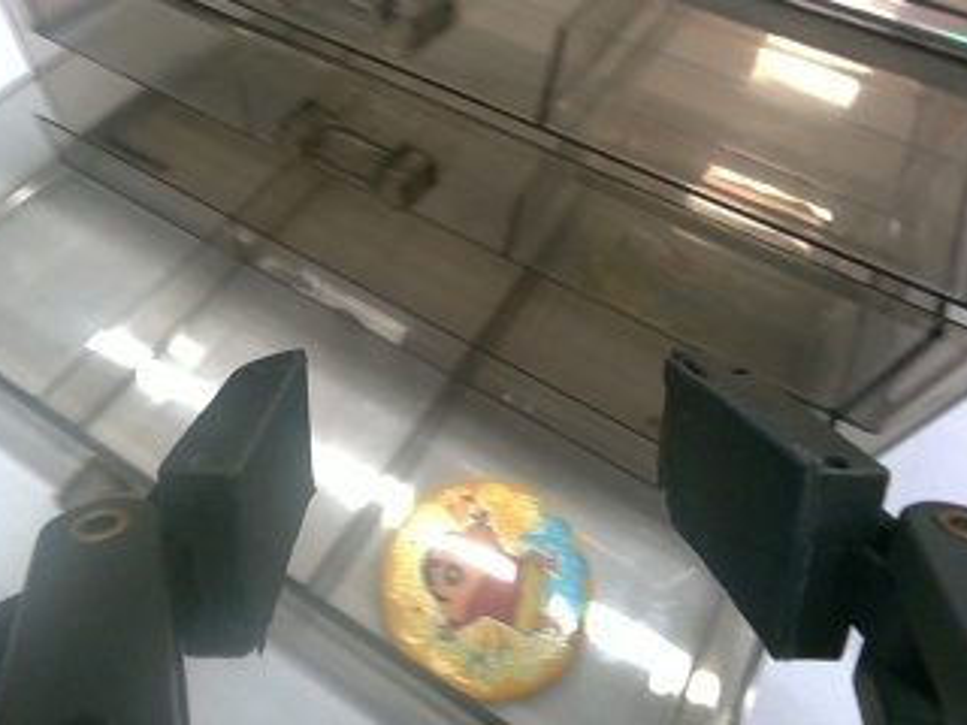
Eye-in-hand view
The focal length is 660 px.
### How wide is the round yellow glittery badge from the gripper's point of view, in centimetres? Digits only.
4.4

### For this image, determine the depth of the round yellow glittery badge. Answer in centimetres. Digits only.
14.0

